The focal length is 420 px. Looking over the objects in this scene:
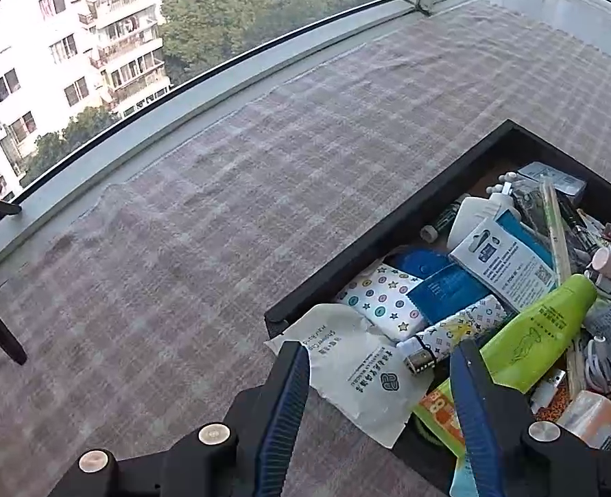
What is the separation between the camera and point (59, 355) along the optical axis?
314mm

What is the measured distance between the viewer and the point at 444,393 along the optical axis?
23.6 cm

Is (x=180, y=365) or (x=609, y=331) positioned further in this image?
(x=180, y=365)

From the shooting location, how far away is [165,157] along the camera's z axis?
18.09 inches

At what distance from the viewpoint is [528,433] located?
6.8 centimetres

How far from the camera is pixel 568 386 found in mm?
234

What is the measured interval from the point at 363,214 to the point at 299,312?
145 millimetres

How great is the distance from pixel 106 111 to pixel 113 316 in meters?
0.251

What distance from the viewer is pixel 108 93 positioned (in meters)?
0.434

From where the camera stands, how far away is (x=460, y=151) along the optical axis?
1.493 ft

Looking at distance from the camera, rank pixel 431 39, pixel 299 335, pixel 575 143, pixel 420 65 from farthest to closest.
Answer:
pixel 431 39, pixel 420 65, pixel 575 143, pixel 299 335

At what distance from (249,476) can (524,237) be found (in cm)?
29.9

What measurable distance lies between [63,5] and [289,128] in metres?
0.302

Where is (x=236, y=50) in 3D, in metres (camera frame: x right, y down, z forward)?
(-0.106, -0.274, 0.542)

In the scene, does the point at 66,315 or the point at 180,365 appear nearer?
the point at 180,365

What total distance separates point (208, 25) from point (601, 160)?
1.809 feet

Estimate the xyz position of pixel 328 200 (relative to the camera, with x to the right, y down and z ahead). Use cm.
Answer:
(2.2, -4.6, 41.0)

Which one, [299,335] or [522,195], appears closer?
[299,335]

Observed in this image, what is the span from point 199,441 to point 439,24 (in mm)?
813

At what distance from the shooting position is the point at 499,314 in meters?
0.262

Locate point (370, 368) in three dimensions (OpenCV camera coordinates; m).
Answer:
(0.038, 0.073, 0.247)

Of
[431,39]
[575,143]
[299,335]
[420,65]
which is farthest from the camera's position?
[431,39]

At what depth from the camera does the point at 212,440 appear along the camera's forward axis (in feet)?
0.254
